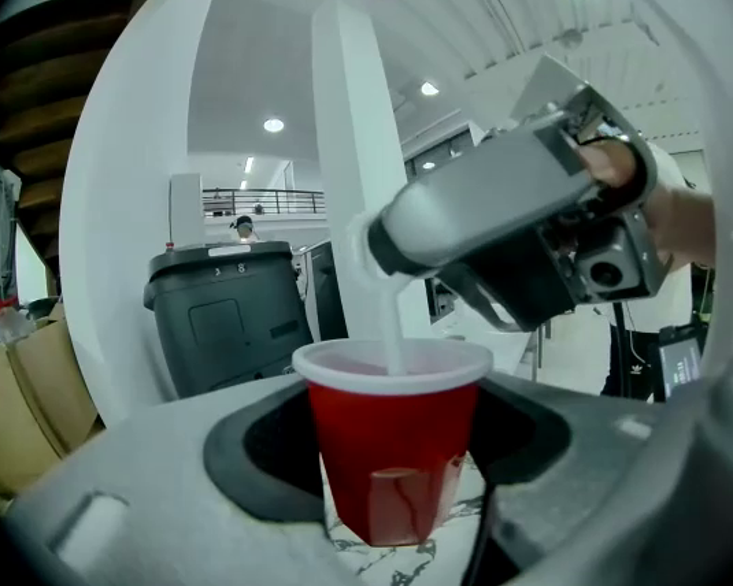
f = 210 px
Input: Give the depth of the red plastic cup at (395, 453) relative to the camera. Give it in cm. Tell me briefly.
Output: Looking through the camera, the red plastic cup at (395, 453) is about 6.0 centimeters away.
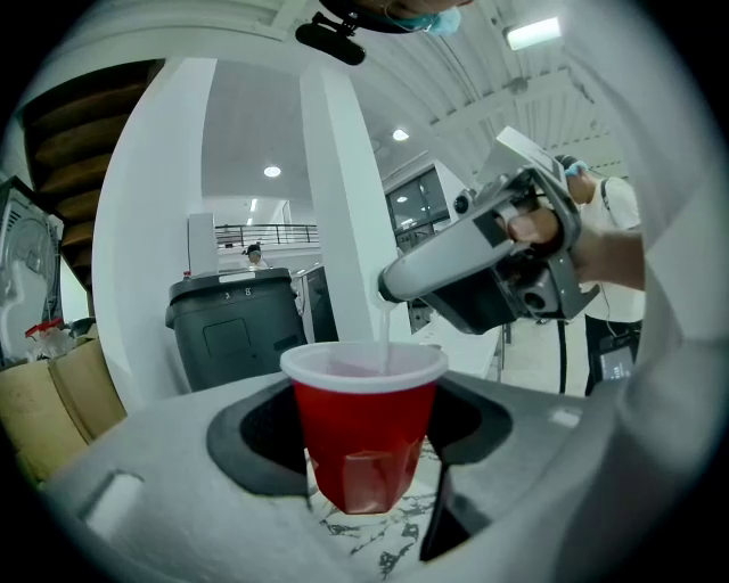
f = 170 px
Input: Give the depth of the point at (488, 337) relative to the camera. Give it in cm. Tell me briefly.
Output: Looking through the camera, the point at (488, 337) is about 72.7 centimeters away.
